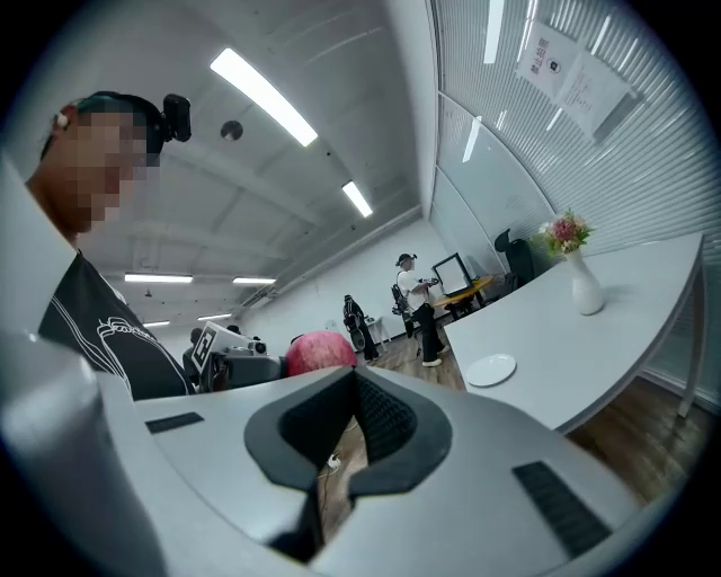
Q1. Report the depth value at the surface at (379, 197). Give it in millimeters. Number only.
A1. 4313

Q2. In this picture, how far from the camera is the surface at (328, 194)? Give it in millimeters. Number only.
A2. 3573

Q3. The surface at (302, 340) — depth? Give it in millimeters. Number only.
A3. 169

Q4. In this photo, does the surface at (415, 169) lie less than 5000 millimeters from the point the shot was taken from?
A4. Yes

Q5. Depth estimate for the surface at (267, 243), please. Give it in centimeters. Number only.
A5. 422.2

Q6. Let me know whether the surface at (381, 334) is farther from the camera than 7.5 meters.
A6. No

